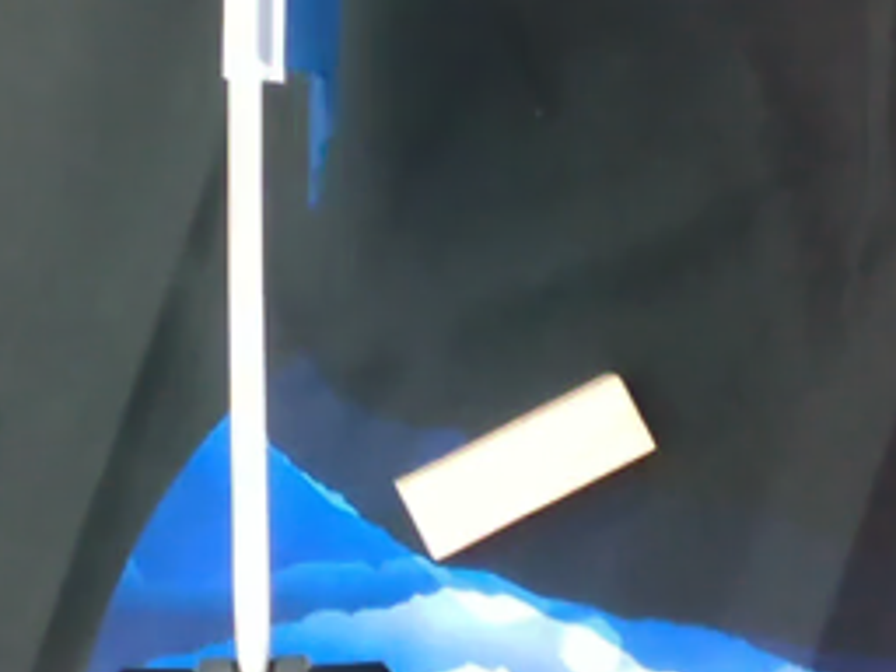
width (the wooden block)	2.7 centimeters
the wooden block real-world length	7.3 centimeters
